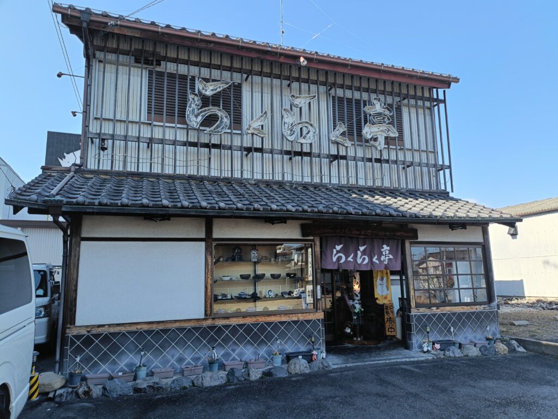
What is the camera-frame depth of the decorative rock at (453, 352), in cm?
699.7
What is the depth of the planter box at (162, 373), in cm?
560.0
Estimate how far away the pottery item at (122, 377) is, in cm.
557.5
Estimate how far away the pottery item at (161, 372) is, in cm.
560.0
